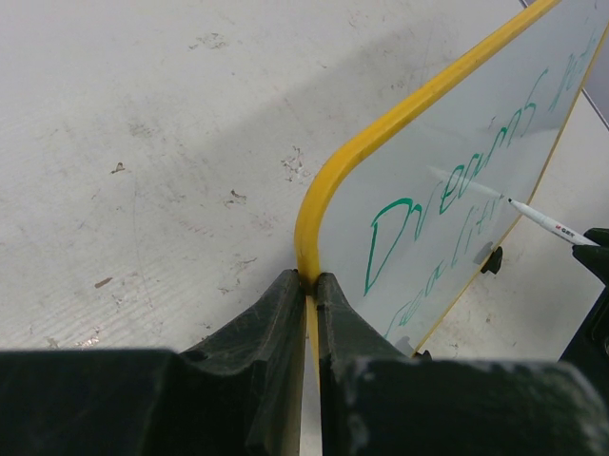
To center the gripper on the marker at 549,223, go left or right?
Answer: Right.
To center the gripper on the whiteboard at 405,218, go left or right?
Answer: Right.
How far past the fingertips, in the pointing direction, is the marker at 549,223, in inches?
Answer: About 5.4 inches.
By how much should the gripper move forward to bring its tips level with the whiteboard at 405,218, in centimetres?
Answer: About 4.1 centimetres.
